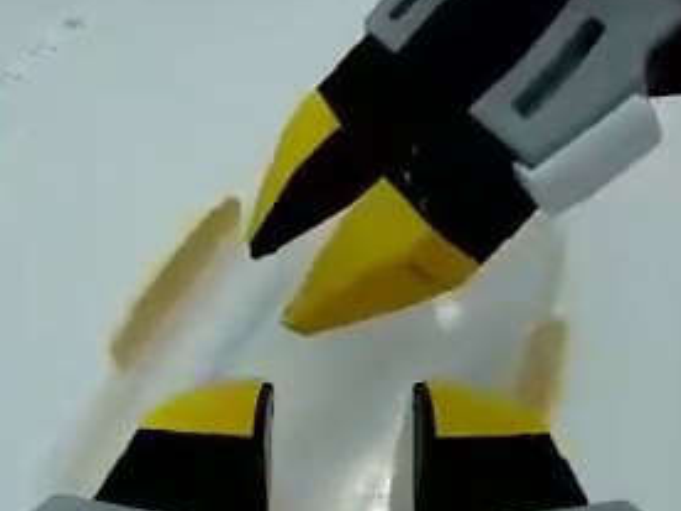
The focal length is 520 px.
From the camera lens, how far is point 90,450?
0.630 feet

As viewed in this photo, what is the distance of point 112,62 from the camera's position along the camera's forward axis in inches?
13.30

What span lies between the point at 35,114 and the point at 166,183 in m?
0.129

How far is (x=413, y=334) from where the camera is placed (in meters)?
0.226

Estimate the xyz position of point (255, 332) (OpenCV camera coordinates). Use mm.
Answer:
(-37, 34, 226)

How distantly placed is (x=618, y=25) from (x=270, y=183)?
100mm

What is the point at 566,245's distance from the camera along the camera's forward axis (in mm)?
251

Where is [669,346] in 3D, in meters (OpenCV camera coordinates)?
(0.157, 0.053, 0.216)

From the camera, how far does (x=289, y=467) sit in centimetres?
19.3

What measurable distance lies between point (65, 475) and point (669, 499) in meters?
0.250

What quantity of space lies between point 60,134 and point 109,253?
0.108 meters

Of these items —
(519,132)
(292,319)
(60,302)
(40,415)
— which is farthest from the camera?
(60,302)

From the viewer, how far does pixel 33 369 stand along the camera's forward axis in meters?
0.210

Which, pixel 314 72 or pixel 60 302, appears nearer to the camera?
pixel 60 302

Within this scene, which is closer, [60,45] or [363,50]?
[363,50]

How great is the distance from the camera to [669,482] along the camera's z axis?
179 millimetres

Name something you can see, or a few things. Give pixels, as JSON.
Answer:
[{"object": "clear plastic container", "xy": [349, 366]}]

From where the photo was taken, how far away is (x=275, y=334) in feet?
0.741
